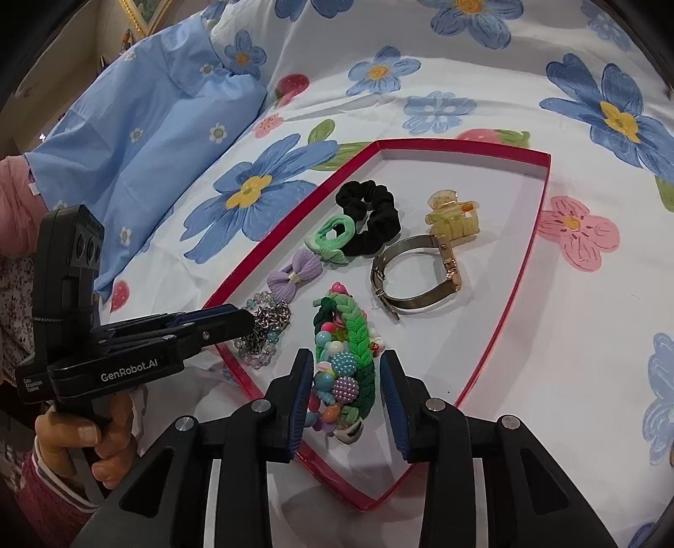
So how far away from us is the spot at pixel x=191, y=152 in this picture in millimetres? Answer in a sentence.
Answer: In camera coordinates, the spot at pixel x=191, y=152 has a depth of 464mm.
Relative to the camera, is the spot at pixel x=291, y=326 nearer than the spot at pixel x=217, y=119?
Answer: yes
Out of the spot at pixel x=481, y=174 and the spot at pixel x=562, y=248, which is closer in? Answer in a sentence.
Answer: Between the spot at pixel x=562, y=248 and the spot at pixel x=481, y=174, the nearer to the camera turns out to be the spot at pixel x=562, y=248.
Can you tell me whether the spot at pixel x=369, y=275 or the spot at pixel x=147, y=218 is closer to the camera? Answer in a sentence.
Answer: Of the spot at pixel x=369, y=275 and the spot at pixel x=147, y=218, the one in front from the camera's view is the spot at pixel x=369, y=275.
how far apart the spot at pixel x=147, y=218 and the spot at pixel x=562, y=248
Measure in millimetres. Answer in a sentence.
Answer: The actual distance between the spot at pixel x=147, y=218 and the spot at pixel x=562, y=248 is close to 676mm.
